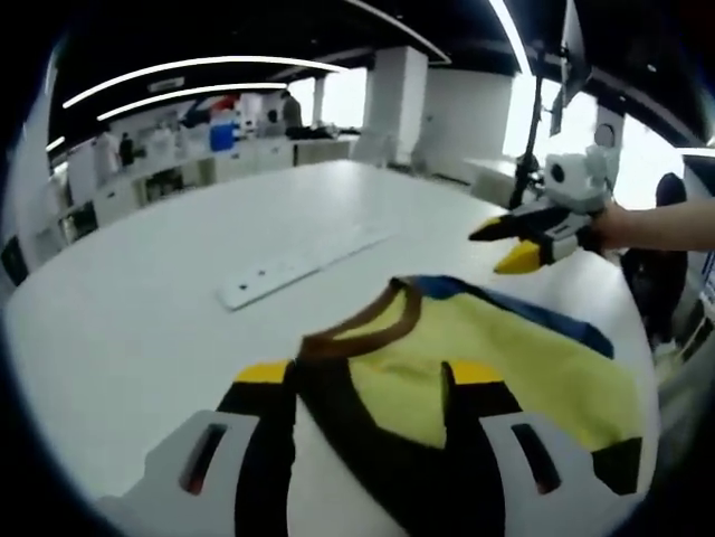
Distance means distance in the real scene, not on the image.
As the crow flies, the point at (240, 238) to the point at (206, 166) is 2.253 m.
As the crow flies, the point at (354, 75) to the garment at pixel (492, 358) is 5.787 m.
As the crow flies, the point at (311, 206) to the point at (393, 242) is 0.216 m.
